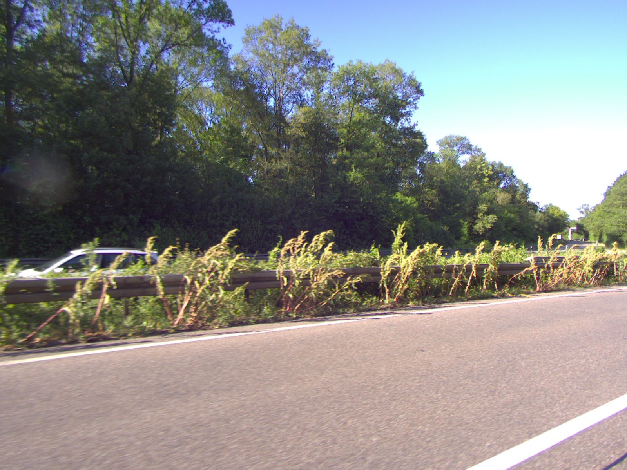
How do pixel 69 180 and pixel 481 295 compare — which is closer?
pixel 481 295

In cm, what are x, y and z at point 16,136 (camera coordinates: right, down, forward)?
(-1727, -552, 2189)

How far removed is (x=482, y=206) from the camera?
2354 inches

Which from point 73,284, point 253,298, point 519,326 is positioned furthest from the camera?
point 253,298

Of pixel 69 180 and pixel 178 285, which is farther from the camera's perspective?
pixel 69 180

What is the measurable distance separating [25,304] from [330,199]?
3115 cm

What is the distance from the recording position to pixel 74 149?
2245 cm

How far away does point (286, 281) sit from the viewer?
7.56 metres

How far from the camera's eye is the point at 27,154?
21.4 metres

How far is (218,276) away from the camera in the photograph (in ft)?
19.7

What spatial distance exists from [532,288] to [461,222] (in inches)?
2038

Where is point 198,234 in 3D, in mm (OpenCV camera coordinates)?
(-8395, -67, 27772)

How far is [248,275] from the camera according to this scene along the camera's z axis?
660cm

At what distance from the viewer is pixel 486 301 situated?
311 inches

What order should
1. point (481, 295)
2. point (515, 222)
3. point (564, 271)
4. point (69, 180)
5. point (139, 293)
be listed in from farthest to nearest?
1. point (515, 222)
2. point (69, 180)
3. point (564, 271)
4. point (481, 295)
5. point (139, 293)

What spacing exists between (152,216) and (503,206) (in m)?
65.1

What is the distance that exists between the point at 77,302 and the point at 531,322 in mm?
6784

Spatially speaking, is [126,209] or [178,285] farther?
[126,209]

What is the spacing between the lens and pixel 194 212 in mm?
28212

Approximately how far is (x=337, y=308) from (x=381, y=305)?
907mm

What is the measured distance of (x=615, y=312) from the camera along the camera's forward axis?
7.18 meters

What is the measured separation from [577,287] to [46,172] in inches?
983

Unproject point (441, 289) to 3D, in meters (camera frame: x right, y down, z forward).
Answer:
(2.92, 1.20, 8.93)
